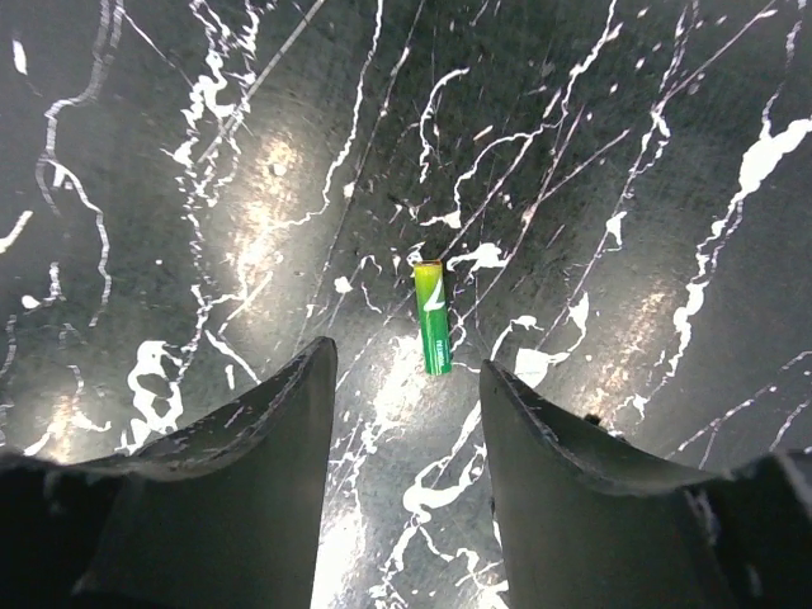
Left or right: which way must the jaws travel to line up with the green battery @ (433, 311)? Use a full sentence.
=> In the photo, the green battery @ (433, 311) is found to the right of the gripper.
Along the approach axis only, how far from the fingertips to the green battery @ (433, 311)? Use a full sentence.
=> Counting only the direction the gripper points, the green battery @ (433, 311) is ahead of the jaw tips by 35 mm.
